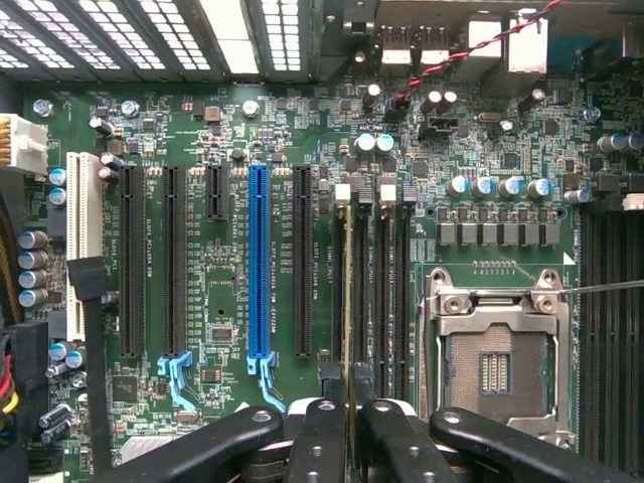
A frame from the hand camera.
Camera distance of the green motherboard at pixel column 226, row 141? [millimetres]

194 millimetres.

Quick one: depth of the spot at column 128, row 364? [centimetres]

19.4 centimetres.

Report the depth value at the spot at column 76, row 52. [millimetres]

164 millimetres.

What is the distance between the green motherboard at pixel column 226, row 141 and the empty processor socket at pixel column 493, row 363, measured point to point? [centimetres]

17.2 centimetres.

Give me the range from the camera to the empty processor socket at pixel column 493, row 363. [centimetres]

19.6 centimetres.

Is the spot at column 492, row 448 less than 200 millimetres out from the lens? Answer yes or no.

Yes.

